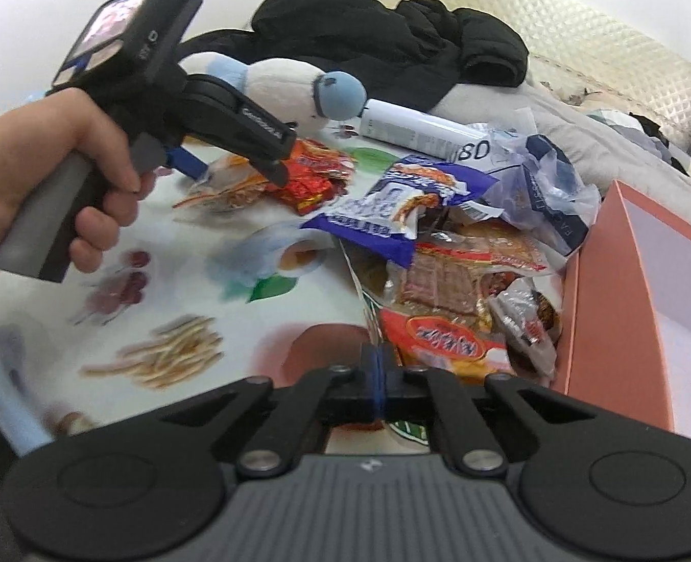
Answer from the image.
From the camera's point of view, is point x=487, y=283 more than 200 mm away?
Yes
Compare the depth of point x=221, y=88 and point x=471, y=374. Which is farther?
Looks like point x=471, y=374.
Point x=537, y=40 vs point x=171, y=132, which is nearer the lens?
I'd say point x=171, y=132.
